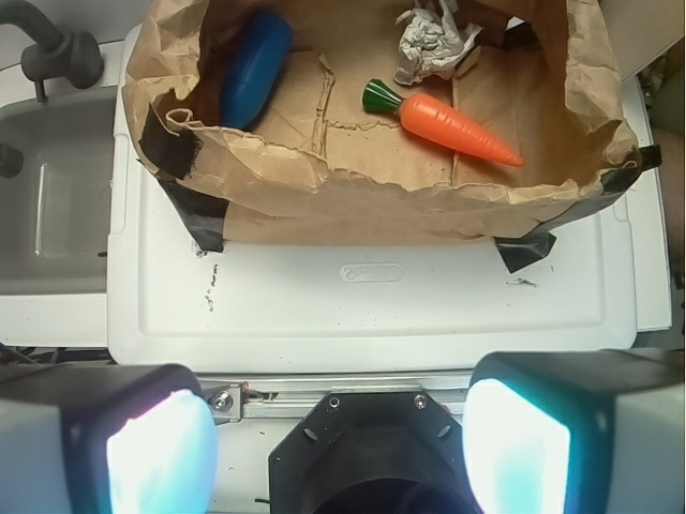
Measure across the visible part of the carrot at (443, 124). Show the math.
Real size ≈ 12.7 cm
Edge pixels: (366, 89), (523, 161)
Apparent size = √((523 − 366)² + (161 − 89)²) = 173 px
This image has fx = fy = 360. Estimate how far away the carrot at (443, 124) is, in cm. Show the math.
Depth = focal length × real size ÷ apparent size = 360 × 12.7 ÷ 173 = 26.4 cm
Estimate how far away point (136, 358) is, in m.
0.269
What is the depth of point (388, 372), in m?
0.262
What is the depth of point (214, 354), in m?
0.267
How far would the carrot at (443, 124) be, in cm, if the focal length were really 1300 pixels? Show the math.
Depth = focal length × real size ÷ apparent size = 1300 × 12.7 ÷ 173 = 95.4 cm
